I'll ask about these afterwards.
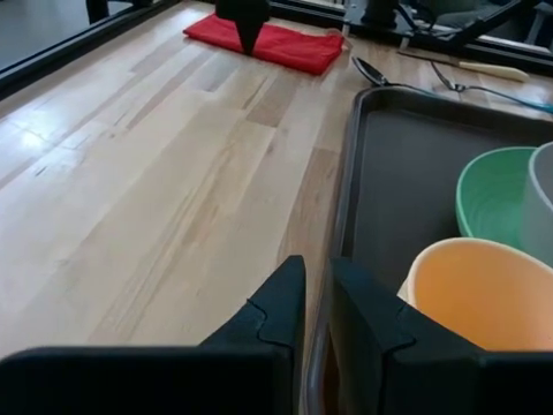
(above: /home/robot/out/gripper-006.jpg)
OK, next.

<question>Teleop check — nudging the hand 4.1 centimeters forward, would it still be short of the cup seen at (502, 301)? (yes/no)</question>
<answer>yes</answer>
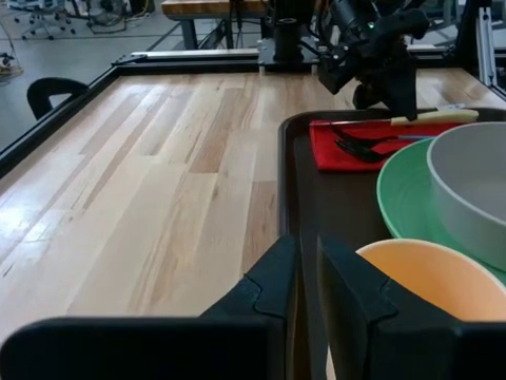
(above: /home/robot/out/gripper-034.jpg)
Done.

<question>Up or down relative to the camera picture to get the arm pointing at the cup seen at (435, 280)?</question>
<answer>down</answer>
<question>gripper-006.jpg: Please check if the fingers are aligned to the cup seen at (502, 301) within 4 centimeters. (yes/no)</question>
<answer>no</answer>
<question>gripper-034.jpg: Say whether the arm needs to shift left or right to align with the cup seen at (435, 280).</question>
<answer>right</answer>
